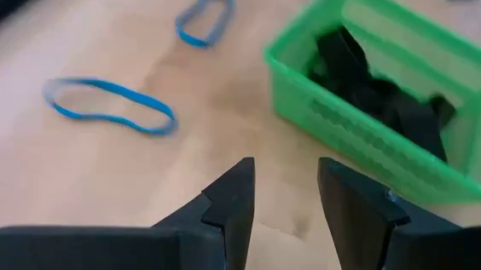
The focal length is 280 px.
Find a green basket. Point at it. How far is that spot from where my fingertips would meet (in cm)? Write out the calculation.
Where the fingertips would meet: pixel (287, 174), depth ≈ 11.0 cm
Green basket: pixel (417, 54), depth ≈ 21.0 cm
Forward = object depth - fingertip depth = 21.0 - 11.0 = 10.0 cm
Right of the fingertips ≈ 10.9 cm
Down from the fingertips ≈ -7.4 cm
Straight-line distance = √(forward² + right² + down²) = √(10.0² + 10.9² + (-7.4)²) = 16.5 cm
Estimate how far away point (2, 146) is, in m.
0.158
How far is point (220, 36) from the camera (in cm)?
23.0
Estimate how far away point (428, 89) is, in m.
0.220
